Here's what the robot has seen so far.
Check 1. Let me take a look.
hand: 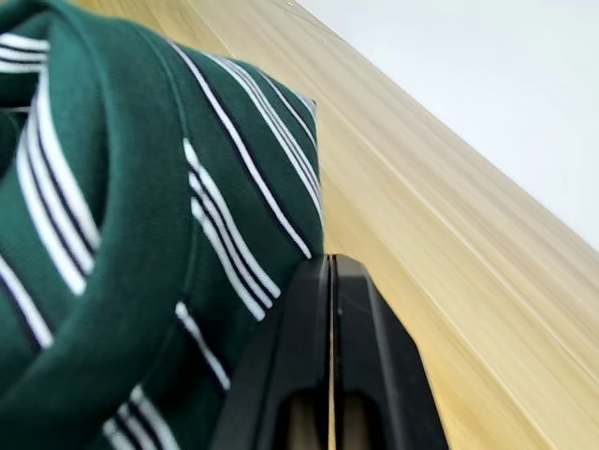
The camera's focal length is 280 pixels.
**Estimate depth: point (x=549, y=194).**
54.0 centimetres

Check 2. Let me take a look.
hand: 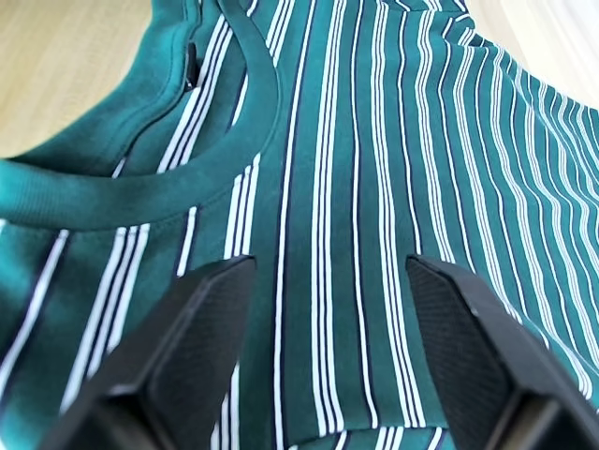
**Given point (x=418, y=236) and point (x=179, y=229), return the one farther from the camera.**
point (x=418, y=236)

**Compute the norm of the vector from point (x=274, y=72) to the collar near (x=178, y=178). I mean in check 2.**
9.9 centimetres

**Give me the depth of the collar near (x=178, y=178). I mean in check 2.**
12.8 centimetres

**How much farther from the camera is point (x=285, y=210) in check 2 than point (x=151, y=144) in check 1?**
7.5 centimetres

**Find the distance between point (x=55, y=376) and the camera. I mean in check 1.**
5.9 centimetres

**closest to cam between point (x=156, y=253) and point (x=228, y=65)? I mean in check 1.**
point (x=156, y=253)

